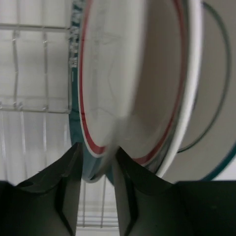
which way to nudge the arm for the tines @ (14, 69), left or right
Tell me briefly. The lateral correction needed for the tines @ (14, 69) is to the left.
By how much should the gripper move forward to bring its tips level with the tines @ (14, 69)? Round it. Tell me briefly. Looking down the gripper's axis, the fingertips are behind the tines @ (14, 69) by 0.16 metres.
